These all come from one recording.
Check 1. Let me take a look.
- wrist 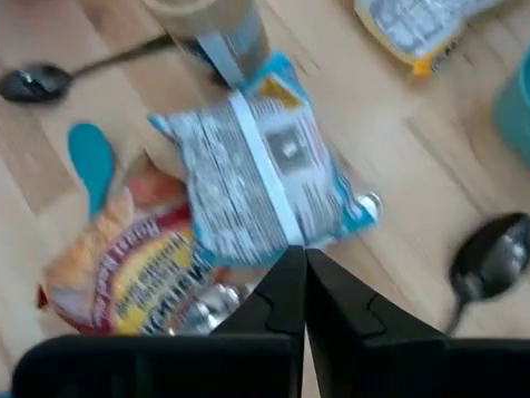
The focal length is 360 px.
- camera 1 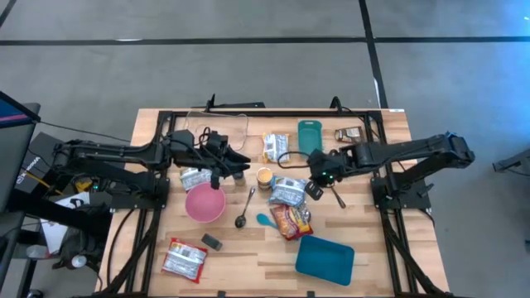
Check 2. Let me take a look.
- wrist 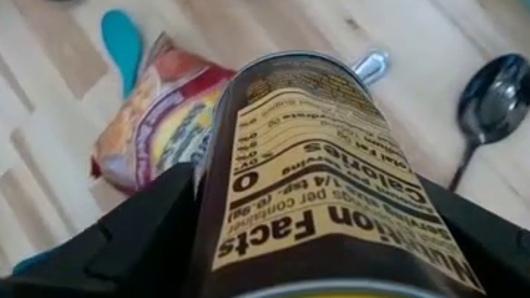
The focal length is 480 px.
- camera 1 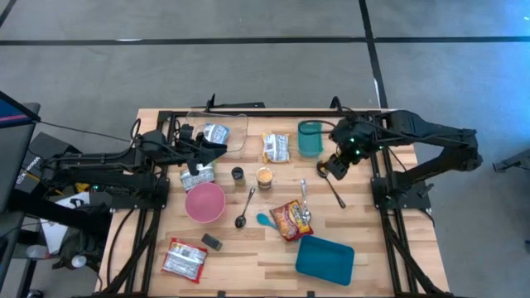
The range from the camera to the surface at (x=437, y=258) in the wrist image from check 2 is 64 mm.
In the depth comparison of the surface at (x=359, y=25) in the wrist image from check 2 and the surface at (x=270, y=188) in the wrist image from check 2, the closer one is the surface at (x=270, y=188) in the wrist image from check 2.
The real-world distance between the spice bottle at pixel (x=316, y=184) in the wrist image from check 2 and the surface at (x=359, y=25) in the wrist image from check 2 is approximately 322 mm.
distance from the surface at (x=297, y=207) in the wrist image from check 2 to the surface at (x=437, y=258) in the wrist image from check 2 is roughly 19 mm
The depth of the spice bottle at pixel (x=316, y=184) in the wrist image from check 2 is 73 mm.
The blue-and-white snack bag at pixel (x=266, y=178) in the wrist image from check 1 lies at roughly 225 mm from the camera.
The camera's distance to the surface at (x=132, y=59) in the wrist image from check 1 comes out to 309 mm.
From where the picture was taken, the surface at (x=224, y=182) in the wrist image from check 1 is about 226 mm away.
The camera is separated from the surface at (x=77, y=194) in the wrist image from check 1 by 306 mm.
